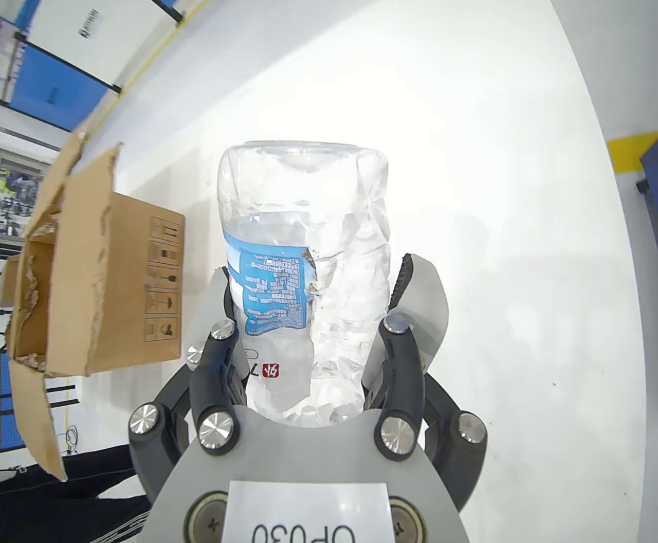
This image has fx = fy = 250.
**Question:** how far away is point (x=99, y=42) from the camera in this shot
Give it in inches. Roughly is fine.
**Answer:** Approx. 91 in.

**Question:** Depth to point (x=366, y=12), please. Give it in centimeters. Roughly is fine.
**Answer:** Approx. 103 cm.

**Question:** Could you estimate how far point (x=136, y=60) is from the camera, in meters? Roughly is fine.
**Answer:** Approx. 2.53 m.

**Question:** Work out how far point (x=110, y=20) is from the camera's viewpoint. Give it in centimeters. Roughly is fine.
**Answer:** Approx. 212 cm.

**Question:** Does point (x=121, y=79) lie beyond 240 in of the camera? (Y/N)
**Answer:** N.

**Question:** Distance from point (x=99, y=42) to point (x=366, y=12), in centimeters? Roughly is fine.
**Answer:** Approx. 294 cm.

